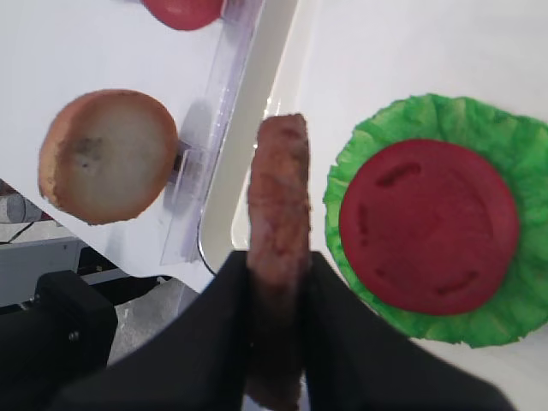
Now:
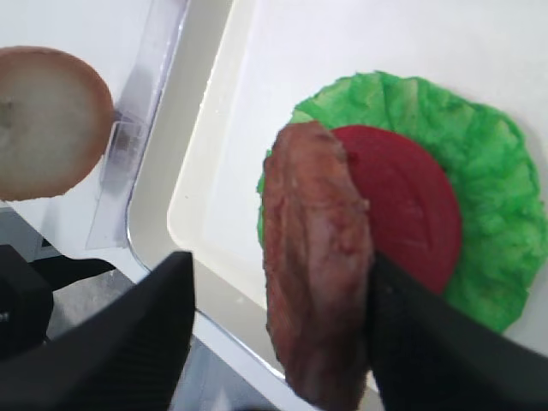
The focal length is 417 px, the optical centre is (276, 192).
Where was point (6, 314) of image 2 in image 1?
[76, 333]
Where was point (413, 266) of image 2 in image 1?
[476, 255]
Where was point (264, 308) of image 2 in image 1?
hidden
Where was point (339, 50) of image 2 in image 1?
[387, 76]
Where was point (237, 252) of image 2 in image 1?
hidden
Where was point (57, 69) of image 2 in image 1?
[135, 108]
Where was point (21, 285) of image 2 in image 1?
[88, 305]
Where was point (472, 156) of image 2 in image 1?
[518, 159]
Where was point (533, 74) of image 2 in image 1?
out of view
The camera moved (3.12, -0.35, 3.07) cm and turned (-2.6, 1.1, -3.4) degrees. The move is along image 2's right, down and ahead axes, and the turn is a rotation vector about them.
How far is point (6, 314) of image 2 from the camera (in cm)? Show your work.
Same point in image 1: (76, 333)
Lens distortion: small
Corrected for the turn = (76, 333) rotated by (2.6, -1.1, 3.4) degrees = (61, 301)
Shift in x = 61 − 6 = 55 px
Pixels from centre = 61 − 276 = -215 px
Depth = (focal length × move right − pixels from centre × move ahead) ÷ shift = (417 × 3.12 − (-215) × 3.07) ÷ 55 = (1301.04 − (-660.05)) ÷ 55 = 1961.09 ÷ 55 = 35.7 cm
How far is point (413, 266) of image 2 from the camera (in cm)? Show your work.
Same point in image 1: (476, 255)
Lens distortion: small
Corrected for the turn = (476, 255) rotated by (2.6, -1.1, 3.4) degrees = (462, 247)
Shift in x = 462 − 413 = 49 px
Pixels from centre = 462 − 276 = 186 px
Depth = (focal length × move right − pixels from centre × move ahead) ÷ shift = (417 × 3.12 − 186 × 3.07) ÷ 49 = (1301.04 − 571.02) ÷ 49 = 730.02 ÷ 49 = 14.9 cm
